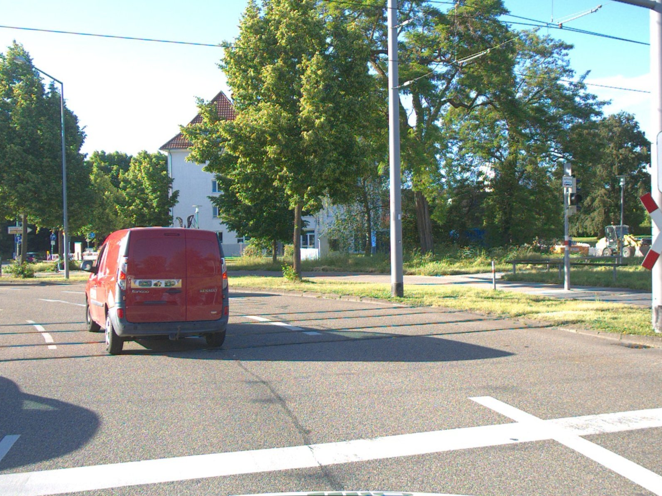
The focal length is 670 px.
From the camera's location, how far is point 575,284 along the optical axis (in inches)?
880

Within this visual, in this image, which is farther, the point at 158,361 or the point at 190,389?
the point at 158,361

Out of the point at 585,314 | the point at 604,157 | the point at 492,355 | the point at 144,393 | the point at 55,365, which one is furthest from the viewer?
the point at 604,157

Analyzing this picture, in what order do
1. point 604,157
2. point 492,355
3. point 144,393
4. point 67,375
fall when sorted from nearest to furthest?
point 144,393, point 67,375, point 492,355, point 604,157

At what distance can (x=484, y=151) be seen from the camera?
3695 centimetres

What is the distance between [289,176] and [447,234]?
2234 centimetres

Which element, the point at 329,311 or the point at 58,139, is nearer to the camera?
the point at 329,311

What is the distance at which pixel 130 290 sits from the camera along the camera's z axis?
8.96m

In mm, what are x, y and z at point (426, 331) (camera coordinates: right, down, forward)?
(1709, 1425, 11976)

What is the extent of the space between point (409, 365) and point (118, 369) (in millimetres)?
3644

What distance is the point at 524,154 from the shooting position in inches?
1408

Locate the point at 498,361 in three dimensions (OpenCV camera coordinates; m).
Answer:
(2.20, 1.41, 8.78)

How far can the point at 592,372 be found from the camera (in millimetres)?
7969

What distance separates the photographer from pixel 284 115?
880 inches

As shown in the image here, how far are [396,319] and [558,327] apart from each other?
3.19 metres

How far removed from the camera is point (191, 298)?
9233mm

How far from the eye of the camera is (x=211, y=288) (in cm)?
945

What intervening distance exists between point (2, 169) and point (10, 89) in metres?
4.86

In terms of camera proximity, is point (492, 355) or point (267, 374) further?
point (492, 355)

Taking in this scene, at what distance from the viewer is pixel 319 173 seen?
900 inches

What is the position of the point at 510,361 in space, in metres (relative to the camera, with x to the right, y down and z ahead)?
(2.33, 1.41, 8.68)

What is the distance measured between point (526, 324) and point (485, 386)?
19.3 ft

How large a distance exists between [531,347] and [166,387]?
5465mm
